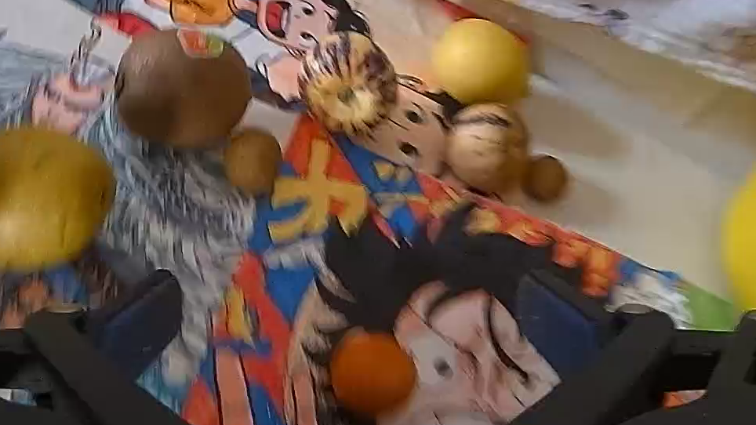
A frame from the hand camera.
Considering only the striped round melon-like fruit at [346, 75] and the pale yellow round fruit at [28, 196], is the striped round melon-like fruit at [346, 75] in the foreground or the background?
The background.

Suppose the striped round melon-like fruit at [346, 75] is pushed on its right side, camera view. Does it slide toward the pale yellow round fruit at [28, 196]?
Yes.

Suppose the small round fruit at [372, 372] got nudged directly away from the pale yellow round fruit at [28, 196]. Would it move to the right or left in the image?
Right.

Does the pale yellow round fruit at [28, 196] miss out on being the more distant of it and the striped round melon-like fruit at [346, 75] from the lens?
Yes.

